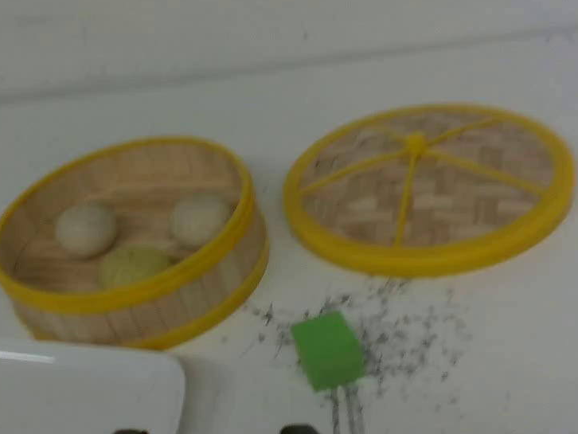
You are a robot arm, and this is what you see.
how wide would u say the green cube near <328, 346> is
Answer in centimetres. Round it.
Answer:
4
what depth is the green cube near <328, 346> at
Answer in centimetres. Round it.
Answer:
45
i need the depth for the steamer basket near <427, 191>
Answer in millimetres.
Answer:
541
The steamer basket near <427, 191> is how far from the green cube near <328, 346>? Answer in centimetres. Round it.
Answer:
17
